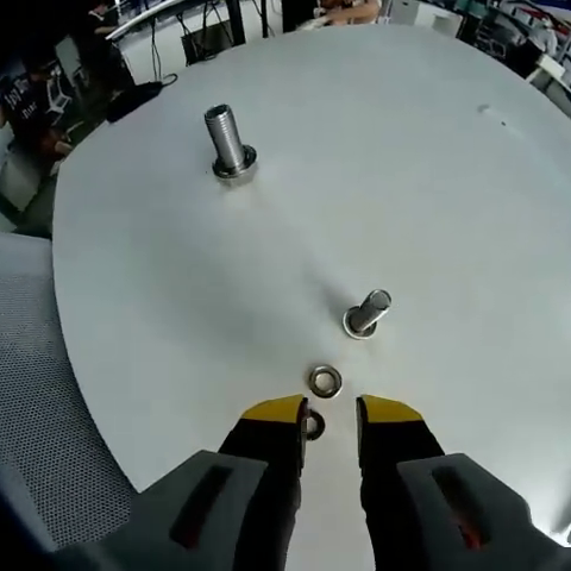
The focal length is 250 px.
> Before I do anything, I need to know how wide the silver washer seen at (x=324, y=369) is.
1.9 cm
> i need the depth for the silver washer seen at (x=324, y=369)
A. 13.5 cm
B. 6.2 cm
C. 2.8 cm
A
